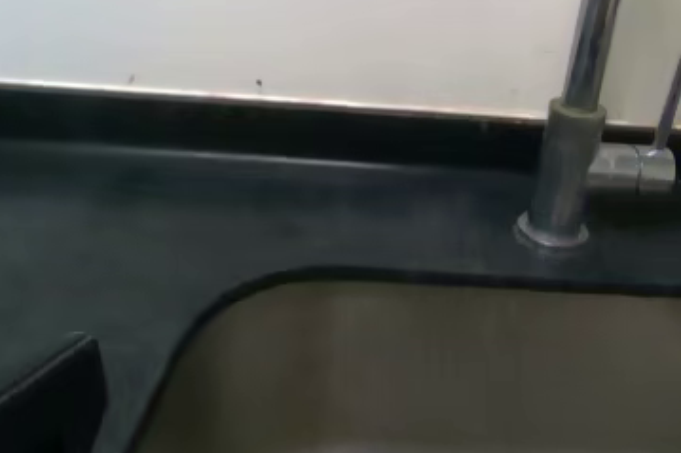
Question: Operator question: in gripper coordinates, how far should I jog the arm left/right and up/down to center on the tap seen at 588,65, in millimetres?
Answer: right 105 millimetres; down 50 millimetres

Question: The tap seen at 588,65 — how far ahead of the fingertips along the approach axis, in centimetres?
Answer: approx. 29.2 centimetres

